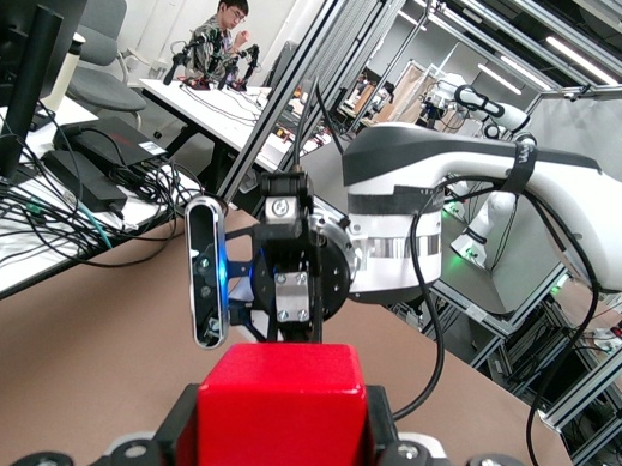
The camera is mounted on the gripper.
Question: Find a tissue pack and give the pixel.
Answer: This photo doesn't show any tissue pack.

